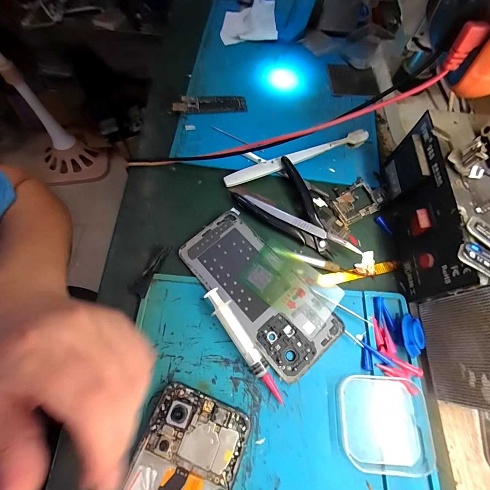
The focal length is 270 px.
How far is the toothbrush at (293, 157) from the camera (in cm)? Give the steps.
Edges: (224, 183), (369, 134)
Physical size across the view ≈ 17.6 cm
Apparent size = √((369 - 224)² + (183 - 134)²) = 153 px
Depth = focal length · physical size / apparent size = 270 · 17.6 / 153 = 31.1 cm
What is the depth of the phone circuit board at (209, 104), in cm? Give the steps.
Edges: (172, 104), (246, 104)
Physical size across the view ≈ 9.3 cm
Apparent size = 246 - 172 = 74 px
Depth = focal length · physical size / apparent size = 270 · 9.3 / 74 = 33.9 cm
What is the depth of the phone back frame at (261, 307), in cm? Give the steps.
Edges: (212, 220), (320, 355)
Physical size across the view ≈ 16.1 cm
Apparent size = √((320 - 212)² + (355 - 220)²) = 173 px
Depth = focal length · physical size / apparent size = 270 · 16.1 / 173 = 25.1 cm
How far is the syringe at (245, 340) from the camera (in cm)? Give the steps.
Edges: (211, 290), (279, 404)
Physical size across the view ≈ 11.2 cm
Apparent size = √((279 - 211)² + (404 - 290)²) = 133 px
Depth = focal length · physical size / apparent size = 270 · 11.2 / 133 = 22.7 cm
